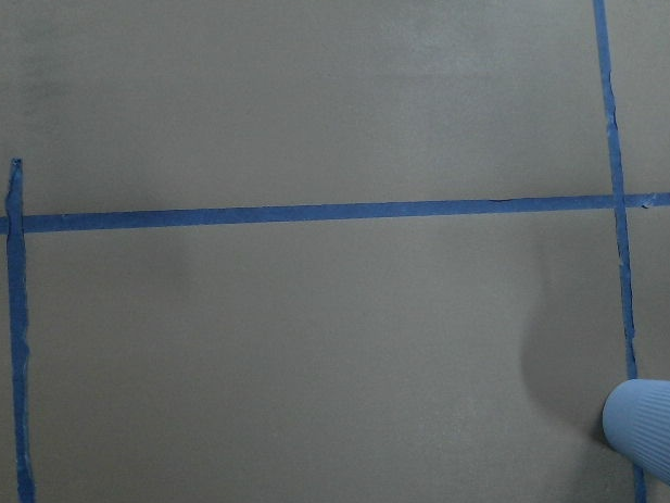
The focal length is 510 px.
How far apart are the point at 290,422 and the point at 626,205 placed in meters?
0.28

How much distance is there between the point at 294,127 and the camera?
0.32 m

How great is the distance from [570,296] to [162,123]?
297 mm

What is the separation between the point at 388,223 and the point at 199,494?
20.3 cm

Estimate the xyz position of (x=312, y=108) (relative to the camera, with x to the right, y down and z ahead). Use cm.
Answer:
(-1.5, -9.3, 32.7)

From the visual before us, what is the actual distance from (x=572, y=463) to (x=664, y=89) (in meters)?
0.29

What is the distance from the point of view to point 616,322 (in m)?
0.36

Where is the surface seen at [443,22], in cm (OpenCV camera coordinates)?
(7.5, -15.8, 34.9)

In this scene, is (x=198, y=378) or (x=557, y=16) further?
(x=557, y=16)

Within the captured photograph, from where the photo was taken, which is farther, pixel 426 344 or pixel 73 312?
pixel 426 344

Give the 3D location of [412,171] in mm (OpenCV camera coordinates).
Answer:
(52, -54, 338)

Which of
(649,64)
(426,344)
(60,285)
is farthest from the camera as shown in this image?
(649,64)

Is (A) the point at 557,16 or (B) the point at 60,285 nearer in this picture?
(B) the point at 60,285

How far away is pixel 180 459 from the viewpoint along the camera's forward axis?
29.9 cm

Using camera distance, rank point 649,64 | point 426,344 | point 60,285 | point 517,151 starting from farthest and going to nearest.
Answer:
1. point 649,64
2. point 517,151
3. point 426,344
4. point 60,285

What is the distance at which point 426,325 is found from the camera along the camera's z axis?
334 mm

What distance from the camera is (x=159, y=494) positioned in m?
0.29

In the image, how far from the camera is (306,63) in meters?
0.33

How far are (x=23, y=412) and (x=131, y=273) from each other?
9.7 cm

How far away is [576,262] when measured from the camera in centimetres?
35.9

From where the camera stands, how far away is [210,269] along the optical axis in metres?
0.31

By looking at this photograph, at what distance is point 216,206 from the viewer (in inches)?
12.27

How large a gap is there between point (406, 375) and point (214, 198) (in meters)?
0.17
